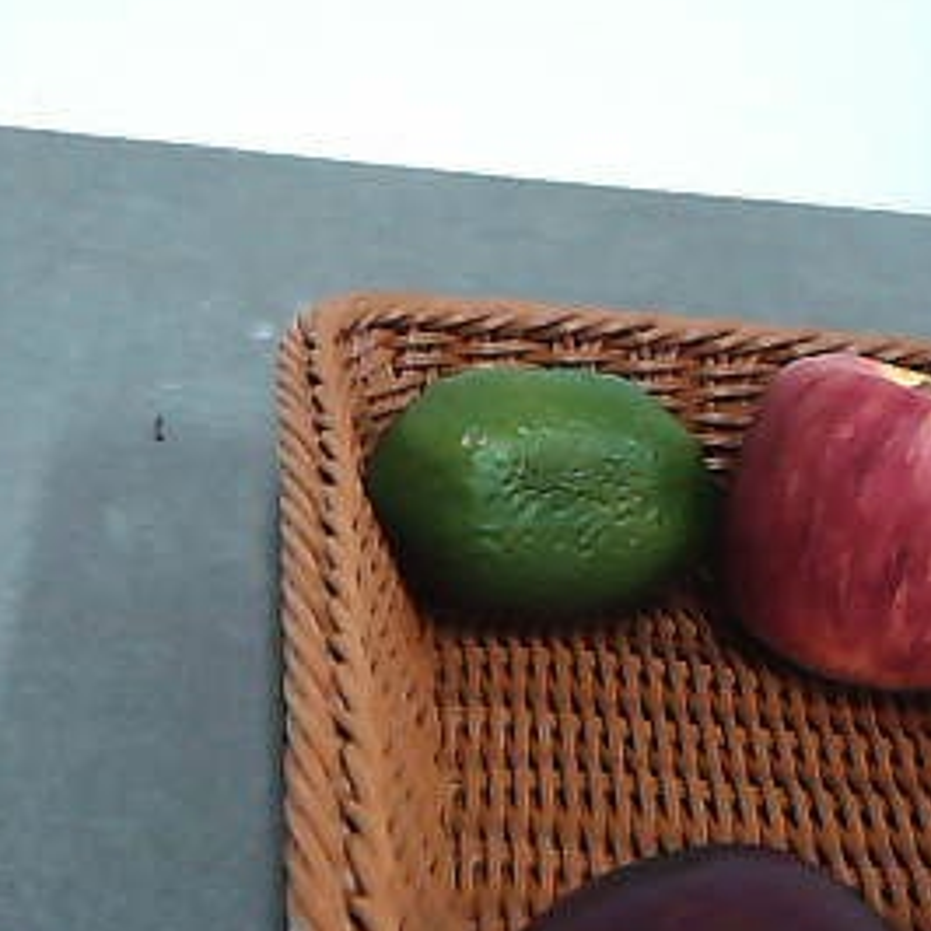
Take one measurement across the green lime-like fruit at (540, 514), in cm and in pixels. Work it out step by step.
Actual size ≈ 5.8 cm
Edges: (540, 369), (540, 624)
Size in pixels = 624 - 369 = 255 px
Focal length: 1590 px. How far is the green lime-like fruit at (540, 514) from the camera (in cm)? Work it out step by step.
Depth = focal length × actual size / size in pixels = 1590 × 5.8 / 255 = 36.2 cm
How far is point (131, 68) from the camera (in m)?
0.689
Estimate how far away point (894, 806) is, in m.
0.331
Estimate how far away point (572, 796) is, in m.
0.321
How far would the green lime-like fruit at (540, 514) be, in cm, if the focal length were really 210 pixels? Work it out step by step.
Depth = focal length × actual size / size in pixels = 210 × 5.8 / 255 = 4.8 cm
